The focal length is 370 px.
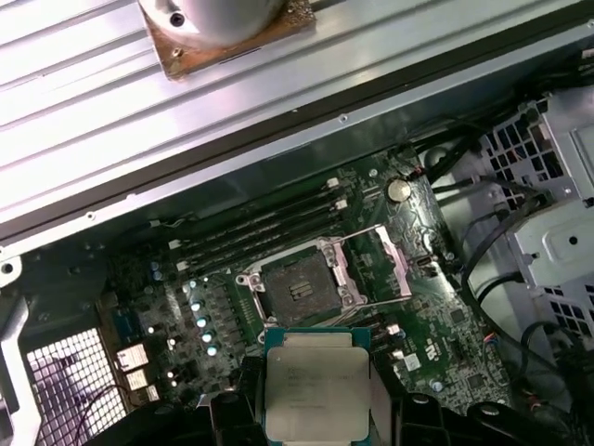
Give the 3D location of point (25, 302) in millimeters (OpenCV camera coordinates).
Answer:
(-148, 41, 200)

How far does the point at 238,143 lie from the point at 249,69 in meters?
0.210

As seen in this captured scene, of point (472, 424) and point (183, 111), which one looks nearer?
point (472, 424)

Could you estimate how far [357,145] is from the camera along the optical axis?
290mm

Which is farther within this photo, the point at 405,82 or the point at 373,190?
the point at 373,190

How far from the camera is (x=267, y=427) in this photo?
5.85 inches

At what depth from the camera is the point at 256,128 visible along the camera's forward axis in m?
0.187

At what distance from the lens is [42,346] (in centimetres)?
23.2

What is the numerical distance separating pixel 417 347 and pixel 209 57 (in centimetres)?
33.2

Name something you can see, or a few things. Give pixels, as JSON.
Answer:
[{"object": "cpu cover", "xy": [393, 254]}]

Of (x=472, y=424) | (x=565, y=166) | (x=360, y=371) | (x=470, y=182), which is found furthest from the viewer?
(x=470, y=182)

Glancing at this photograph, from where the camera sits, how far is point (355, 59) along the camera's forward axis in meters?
0.358

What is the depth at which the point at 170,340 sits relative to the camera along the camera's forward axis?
12.70 inches

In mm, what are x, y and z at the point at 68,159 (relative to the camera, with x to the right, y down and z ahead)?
(-221, -66, 356)

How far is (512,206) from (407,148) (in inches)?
4.25

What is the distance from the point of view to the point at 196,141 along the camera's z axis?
35.5 centimetres

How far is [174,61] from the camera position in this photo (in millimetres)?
354

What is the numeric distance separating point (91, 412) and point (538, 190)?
373mm
